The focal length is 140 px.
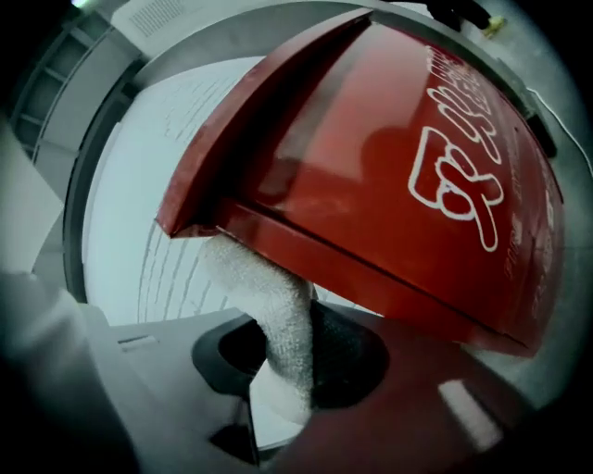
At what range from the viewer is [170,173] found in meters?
0.359

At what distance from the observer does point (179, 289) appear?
0.334m

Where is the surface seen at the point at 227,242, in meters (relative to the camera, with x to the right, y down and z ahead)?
(-0.042, 0.006, 0.081)

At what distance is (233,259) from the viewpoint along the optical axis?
0.078m

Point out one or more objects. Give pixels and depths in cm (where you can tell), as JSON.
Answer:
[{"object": "cloth", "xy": [278, 315], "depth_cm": 7.4}, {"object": "fire extinguisher box", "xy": [389, 186]}]

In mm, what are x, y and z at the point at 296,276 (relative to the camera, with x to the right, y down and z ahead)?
(0, 26, 81)

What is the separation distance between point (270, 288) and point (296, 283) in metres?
0.016

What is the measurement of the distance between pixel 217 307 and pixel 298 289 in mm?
352

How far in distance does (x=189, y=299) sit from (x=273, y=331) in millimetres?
414

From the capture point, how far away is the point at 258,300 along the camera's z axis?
77 millimetres

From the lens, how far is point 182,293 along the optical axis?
332mm

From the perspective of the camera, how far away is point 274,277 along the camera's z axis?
7.8 centimetres

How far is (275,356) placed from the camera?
0.072 meters

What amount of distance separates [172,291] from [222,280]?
1.502 feet

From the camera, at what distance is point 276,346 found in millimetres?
72
